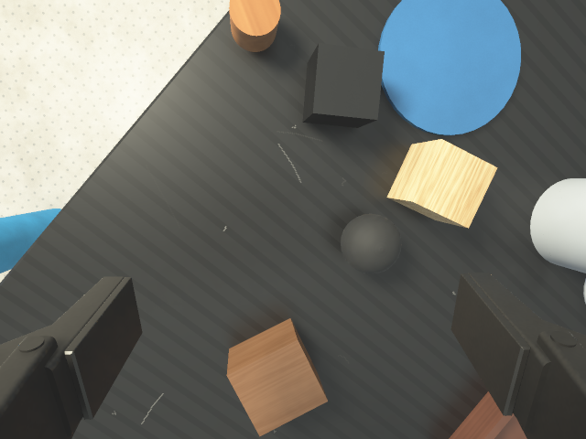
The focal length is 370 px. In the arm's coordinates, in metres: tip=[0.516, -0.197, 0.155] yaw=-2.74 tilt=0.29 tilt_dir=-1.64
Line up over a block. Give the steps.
Block: at (275, 377)
Spot straight below the gripper: (267, 233)
Gap right in the picture ≈ 0.001 m
Gap up in the picture ≈ -0.083 m
Picture right, in the arm's axes = (cos(yaw), sin(yaw)) = (cos(-2.74), sin(-2.74)) = (-0.920, -0.391)
Picture up, in the arm's axes = (-sin(yaw), cos(yaw)) = (0.391, -0.920)
Move = gap right × picture right + gap up × picture up = 0.001 × (-0.920, -0.391) + (-0.083) × (0.391, -0.920) = (-0.033, 0.076) m
Target = tip + move = (0.516, -0.197) + (-0.033, 0.076) = (0.483, -0.121) m
Distance to move = √((-0.033)² + 0.076²) = 0.083 m
Already lined up (within 0.02 m)? 0.083 ≥ 0.02, so no
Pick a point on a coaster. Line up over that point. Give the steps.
Coaster: at (450, 62)
Spot straight below the gripper: (267, 233)
Gap right in the picture ≈ 0.123 m
Gap up in the picture ≈ 0.111 m
Picture right, in the arm's axes = (cos(yaw), sin(yaw)) = (cos(-2.74), sin(-2.74)) = (-0.920, -0.391)
Picture up, in the arm's axes = (-sin(yaw), cos(yaw)) = (0.391, -0.920)
Move = gap right × picture right + gap up × picture up = 0.123 × (-0.920, -0.391) + 0.111 × (0.391, -0.920) = (-0.070, -0.150) m
Target = tip + move = (0.516, -0.197) + (-0.070, -0.150) = (0.446, -0.347) m
Distance to move = √((-0.070)² + (-0.150)²) = 0.166 m
Already lined up (within 0.02 m)? 0.166 ≥ 0.02, so no
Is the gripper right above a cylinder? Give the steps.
Cylinder: at (255, 23)
Spot straight below the gripper: (267, 233)
Gap right in the picture ≈ -0.006 m
Gap up in the picture ≈ 0.122 m
Picture right, in the arm's axes = (cos(yaw), sin(yaw)) = (cos(-2.74), sin(-2.74)) = (-0.920, -0.391)
Picture up, in the arm's axes = (-sin(yaw), cos(yaw)) = (0.391, -0.920)
Move = gap right × picture right + gap up × picture up = -0.006 × (-0.920, -0.391) + 0.122 × (0.391, -0.920) = (0.053, -0.110) m
Target = tip + move = (0.516, -0.197) + (0.053, -0.110) = (0.569, -0.307) m
Distance to move = √(0.053² + (-0.110)²) = 0.122 m
Lined up (within 0.02 m)? 0.122 ≥ 0.02, so no
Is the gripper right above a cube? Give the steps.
Cube: at (342, 86)
Spot straight below the gripper: (267, 233)
Gap right in the picture ≈ 0.041 m
Gap up in the picture ≈ 0.087 m
Picture right, in the arm's axes = (cos(yaw), sin(yaw)) = (cos(-2.74), sin(-2.74)) = (-0.920, -0.391)
Picture up, in the arm's axes = (-sin(yaw), cos(yaw)) = (0.391, -0.920)
Move = gap right × picture right + gap up × picture up = 0.041 × (-0.920, -0.391) + 0.087 × (0.391, -0.920) = (-0.004, -0.096) m
Target = tip + move = (0.516, -0.197) + (-0.004, -0.096) = (0.512, -0.293) m
Distance to move = √((-0.004)² + (-0.096)²) = 0.096 m
Lined up (within 0.02 m)? 0.096 ≥ 0.02, so no
